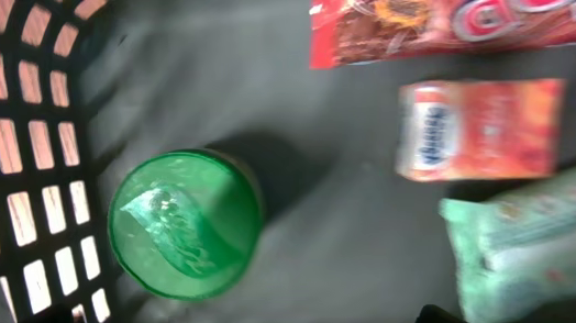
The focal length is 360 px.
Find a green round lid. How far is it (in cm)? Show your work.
Position in the image: (186, 215)
Opposite edges: (159, 294), (208, 152)
Size in the image = √((208 - 159)² + (294 - 152)²) = 150 px
Real size ≈ 6.5 cm
Depth = focal length · real size / size in the image = 360 · 6.5 / 150 = 15.6 cm
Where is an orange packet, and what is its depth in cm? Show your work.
Position in the image: (482, 125)
Opposite edges: (480, 81), (481, 178)
Size in the image = √((481 - 480)² + (178 - 81)²) = 97 px
Real size ≈ 5.2 cm
Depth = focal length · real size / size in the image = 360 · 5.2 / 97 = 19.3 cm
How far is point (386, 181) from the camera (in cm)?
22.4
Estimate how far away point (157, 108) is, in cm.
22.8
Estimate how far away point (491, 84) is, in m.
0.187
